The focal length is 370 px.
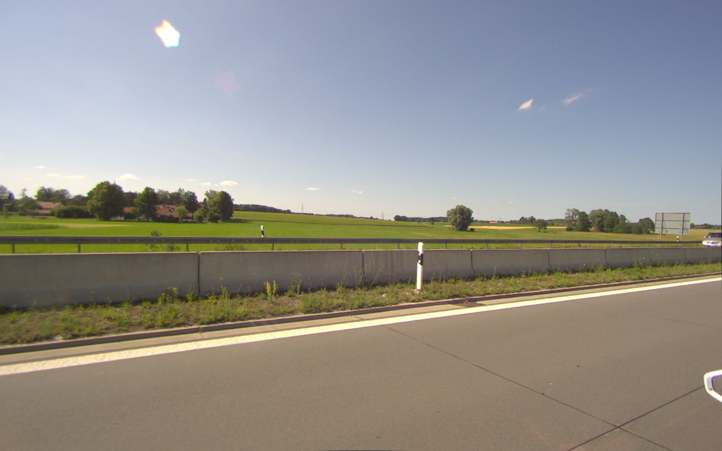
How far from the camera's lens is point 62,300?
5.65 meters

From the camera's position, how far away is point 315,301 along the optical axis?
21.9ft

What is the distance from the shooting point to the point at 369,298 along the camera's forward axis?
723cm

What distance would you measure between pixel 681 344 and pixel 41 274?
30.4 feet

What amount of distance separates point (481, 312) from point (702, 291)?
710 cm

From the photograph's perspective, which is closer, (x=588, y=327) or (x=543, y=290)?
(x=588, y=327)

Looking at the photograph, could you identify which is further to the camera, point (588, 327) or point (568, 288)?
point (568, 288)

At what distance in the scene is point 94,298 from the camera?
5864mm

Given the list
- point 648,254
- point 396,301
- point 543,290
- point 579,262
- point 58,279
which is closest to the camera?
point 58,279

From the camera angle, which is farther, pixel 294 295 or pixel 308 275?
pixel 308 275

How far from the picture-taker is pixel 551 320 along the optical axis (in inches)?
243

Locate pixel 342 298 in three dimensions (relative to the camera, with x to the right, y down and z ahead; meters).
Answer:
(-0.41, 1.29, 7.08)

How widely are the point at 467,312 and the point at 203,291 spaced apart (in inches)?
187

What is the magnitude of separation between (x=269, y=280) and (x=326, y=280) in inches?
49.0

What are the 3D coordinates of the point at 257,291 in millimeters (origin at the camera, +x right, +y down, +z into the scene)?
(-2021, 1150, 7041)

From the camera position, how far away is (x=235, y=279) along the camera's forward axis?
7.07m

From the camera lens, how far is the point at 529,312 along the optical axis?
6.64 metres

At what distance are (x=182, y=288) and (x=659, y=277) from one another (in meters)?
14.4

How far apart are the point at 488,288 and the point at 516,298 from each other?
3.32 feet

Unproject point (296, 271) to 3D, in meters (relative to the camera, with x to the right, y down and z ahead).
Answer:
(-1.40, 0.88, 7.72)

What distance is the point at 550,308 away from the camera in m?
7.06

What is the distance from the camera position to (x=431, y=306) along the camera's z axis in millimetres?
7254

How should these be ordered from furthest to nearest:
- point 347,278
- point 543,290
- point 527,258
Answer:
point 527,258 → point 543,290 → point 347,278
